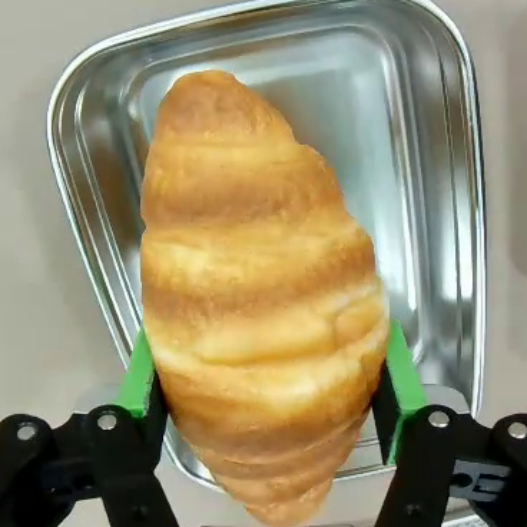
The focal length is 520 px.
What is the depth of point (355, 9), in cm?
17.5
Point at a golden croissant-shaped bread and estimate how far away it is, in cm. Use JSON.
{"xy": [264, 298], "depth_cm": 10.4}
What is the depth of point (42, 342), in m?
0.238
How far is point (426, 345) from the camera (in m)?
0.226
